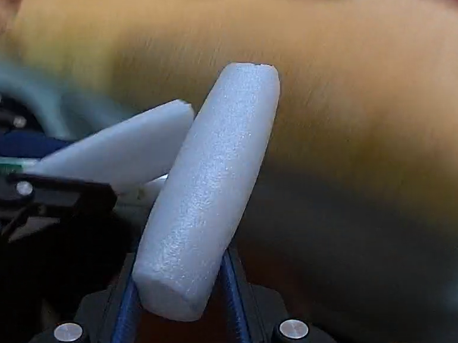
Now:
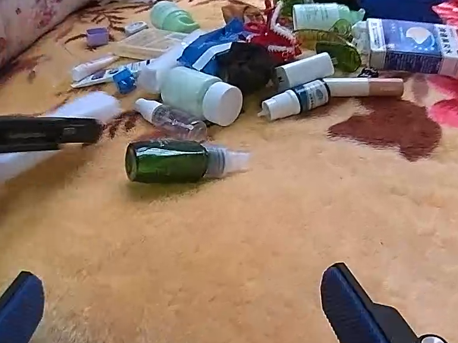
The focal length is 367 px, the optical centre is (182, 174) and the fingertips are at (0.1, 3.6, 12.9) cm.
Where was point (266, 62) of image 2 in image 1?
out of view
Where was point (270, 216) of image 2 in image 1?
[388, 22]
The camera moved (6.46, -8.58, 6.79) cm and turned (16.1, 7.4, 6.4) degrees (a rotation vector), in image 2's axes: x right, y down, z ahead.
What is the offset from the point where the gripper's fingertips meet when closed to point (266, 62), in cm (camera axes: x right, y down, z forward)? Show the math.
In image 1: out of view, so can't triangulate
Depth by eye: about 32.3 cm
Right of the camera: about 7.9 cm
Down from the camera: about -10.4 cm
Offset = (right, down, depth) - fingertips = (7.9, -10.4, 32.3) - (0.1, 3.6, 12.9) = (7.8, -14.0, 19.4) cm
If I closed now, would that point be between the fingertips? no
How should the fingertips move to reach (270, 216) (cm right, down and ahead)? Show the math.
In image 1: (388, 22)
Lens distortion: too large to triangulate
Depth by eye: about 20.6 cm
Right of the camera: about 5.1 cm
Down from the camera: about 2.4 cm
Offset = (right, down, depth) - fingertips = (5.1, 2.4, 20.6) - (0.1, 3.6, 12.9) = (5.0, -1.2, 7.7) cm
If I closed now, would that point be between the fingertips? no
